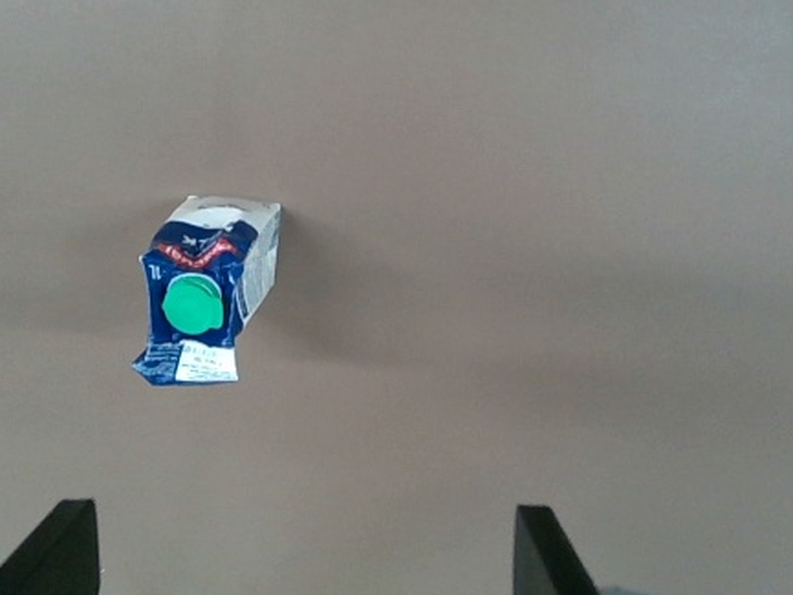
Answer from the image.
**Question:** In the end effector's frame, what displacement reaches the green cap in cm?
**Answer:** left by 7.9, up by 0.8 and forward by 23.4

